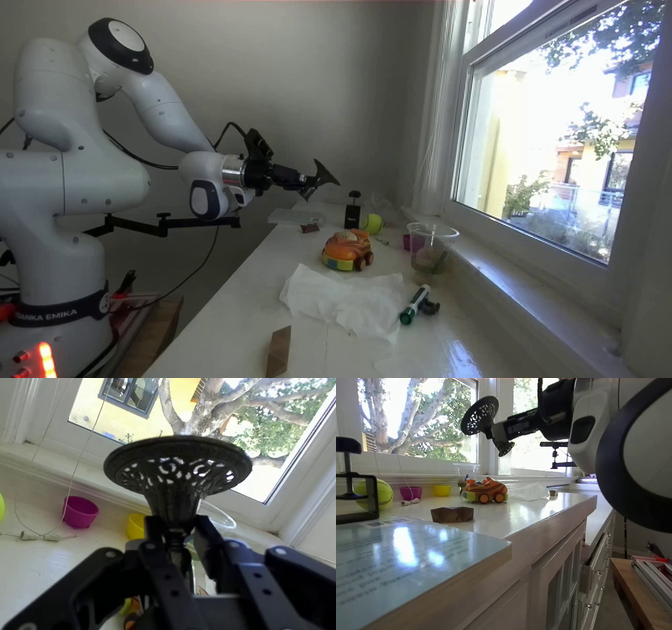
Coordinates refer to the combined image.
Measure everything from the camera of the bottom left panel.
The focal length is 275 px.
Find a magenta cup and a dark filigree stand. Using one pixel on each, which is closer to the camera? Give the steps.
Magenta cup: at (80, 512), depth ≈ 47.5 cm
Dark filigree stand: at (175, 498), depth ≈ 14.8 cm
Compare the depths: 14.8 < 47.5
Closer to the camera: dark filigree stand
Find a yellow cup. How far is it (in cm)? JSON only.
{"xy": [136, 527], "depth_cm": 47.7}
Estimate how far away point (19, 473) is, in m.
0.462
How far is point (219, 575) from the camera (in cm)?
12.9
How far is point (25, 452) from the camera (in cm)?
46.0
